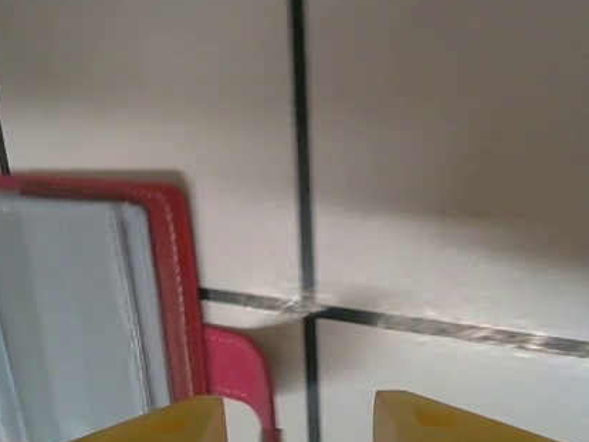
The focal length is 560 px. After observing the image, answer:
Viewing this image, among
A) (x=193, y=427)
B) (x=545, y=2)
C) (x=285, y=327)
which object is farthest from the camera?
(x=285, y=327)

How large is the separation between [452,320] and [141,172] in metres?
0.088

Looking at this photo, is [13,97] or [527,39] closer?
[527,39]

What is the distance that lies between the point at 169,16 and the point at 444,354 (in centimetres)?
10.3

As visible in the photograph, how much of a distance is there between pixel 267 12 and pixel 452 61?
4.2 centimetres

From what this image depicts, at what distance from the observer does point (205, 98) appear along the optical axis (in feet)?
0.447

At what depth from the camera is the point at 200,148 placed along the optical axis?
0.462 feet

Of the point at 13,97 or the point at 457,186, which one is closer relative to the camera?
the point at 457,186

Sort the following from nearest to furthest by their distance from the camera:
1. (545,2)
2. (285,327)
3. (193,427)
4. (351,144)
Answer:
(193,427) → (545,2) → (351,144) → (285,327)

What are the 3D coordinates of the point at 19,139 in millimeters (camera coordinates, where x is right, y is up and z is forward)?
(-82, 24, 165)

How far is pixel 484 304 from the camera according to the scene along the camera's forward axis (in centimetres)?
12.4

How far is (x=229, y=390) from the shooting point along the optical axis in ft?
0.522

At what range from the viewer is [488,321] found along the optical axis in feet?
0.409

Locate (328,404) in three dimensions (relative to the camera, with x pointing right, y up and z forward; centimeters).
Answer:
(0.9, -4.8, 14.9)

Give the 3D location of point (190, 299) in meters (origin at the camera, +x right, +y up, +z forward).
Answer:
(-0.028, -0.021, 0.154)

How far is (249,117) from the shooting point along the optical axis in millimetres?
133

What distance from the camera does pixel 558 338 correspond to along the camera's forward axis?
120mm

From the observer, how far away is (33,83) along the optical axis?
0.156 meters

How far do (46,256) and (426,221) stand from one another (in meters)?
0.110

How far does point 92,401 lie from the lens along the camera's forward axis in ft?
0.576

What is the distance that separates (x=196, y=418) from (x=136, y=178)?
87mm

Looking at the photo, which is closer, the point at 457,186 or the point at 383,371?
the point at 457,186
